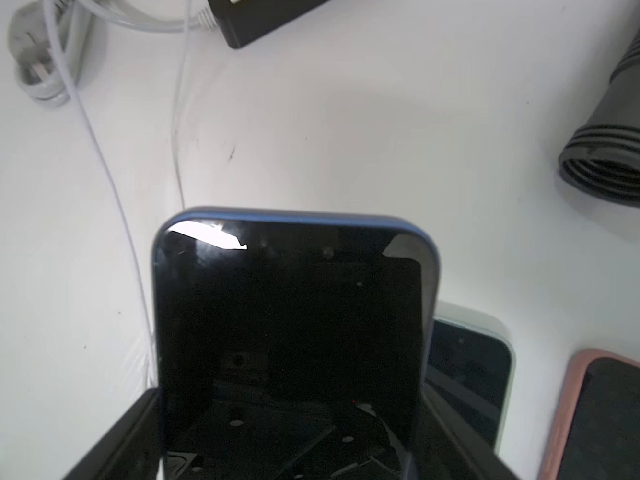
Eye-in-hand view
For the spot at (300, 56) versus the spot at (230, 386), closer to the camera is the spot at (230, 386).
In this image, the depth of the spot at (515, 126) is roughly 8.6 inches.
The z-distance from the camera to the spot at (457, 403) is 7.9 inches.
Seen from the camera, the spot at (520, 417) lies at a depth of 8.2 inches.
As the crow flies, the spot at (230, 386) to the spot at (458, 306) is 6.7 inches.
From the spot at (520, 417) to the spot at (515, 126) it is 6.5 inches.
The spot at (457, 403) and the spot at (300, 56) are 9.2 inches apart.
